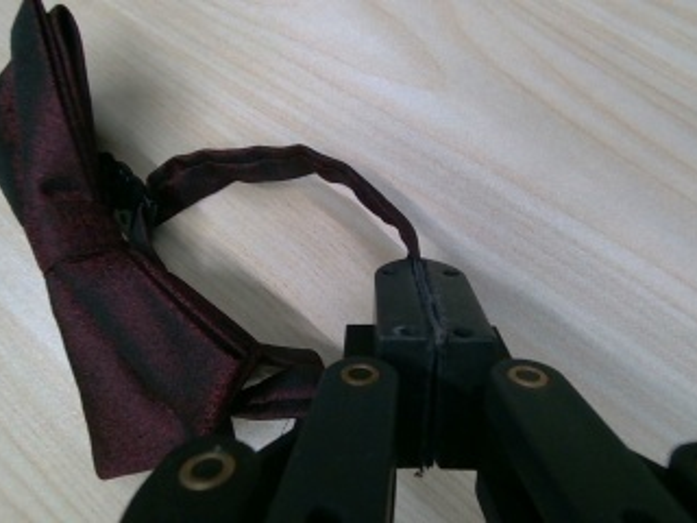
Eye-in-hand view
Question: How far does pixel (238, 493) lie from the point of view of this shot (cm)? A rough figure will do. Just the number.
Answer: 5

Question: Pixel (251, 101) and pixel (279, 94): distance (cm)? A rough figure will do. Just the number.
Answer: 1

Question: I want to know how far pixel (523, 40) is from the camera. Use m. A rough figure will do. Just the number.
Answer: 0.14

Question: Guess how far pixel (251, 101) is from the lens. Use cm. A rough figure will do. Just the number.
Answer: 15

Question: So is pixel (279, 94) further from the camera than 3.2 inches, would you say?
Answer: Yes

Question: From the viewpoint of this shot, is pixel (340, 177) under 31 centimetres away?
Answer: Yes

